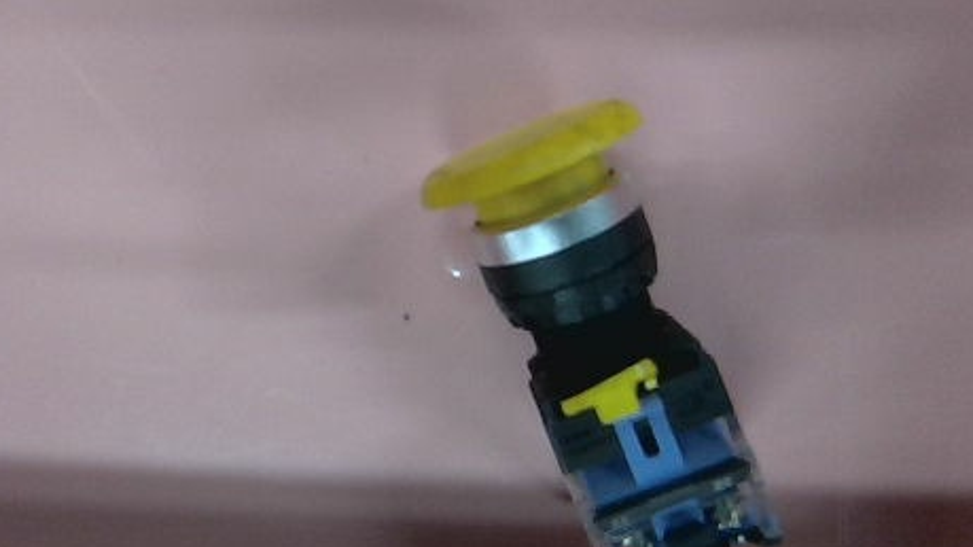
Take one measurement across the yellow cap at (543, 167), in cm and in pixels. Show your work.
Real size ≈ 3.1 cm
Opposite edges: (452, 207), (635, 128)
Apparent size = sqrt((635 - 452)^2 + (207 - 128)^2) = 199 px
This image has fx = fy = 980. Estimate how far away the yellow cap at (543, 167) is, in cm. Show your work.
Depth = focal length * real size / apparent size = 980 * 3.1 / 199 = 15.3 cm
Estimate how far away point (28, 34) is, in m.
0.19
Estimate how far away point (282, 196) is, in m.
0.19
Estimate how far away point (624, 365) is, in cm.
15.5
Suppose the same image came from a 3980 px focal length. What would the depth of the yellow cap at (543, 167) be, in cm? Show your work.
Depth = focal length * real size / apparent size = 3980 * 3.1 / 199 = 62.0 cm
